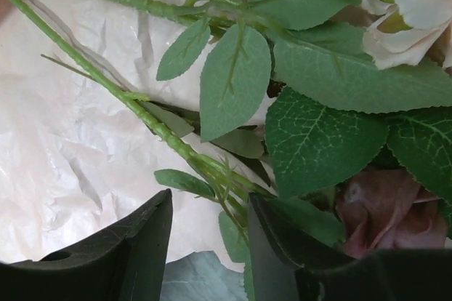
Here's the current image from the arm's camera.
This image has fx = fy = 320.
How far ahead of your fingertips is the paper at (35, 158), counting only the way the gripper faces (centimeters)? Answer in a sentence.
The gripper's remaining advance to be level with the paper at (35, 158) is 5.7 cm.
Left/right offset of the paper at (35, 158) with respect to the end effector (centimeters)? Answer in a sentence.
I need to move sideways to line up with the paper at (35, 158), and the move is 12.2 cm left.
